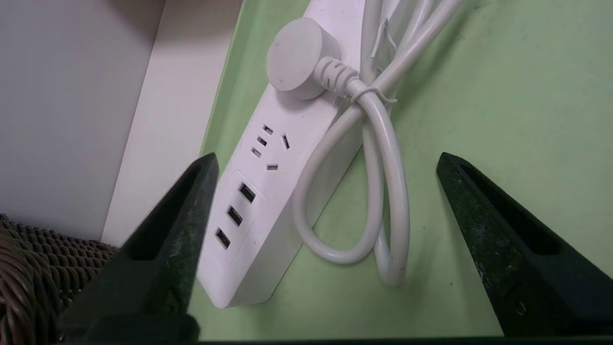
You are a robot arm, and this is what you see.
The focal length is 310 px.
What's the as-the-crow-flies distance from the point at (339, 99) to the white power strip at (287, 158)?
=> 3.5 centimeters
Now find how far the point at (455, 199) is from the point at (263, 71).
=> 14.7 centimeters
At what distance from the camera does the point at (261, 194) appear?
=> 14.7 centimeters
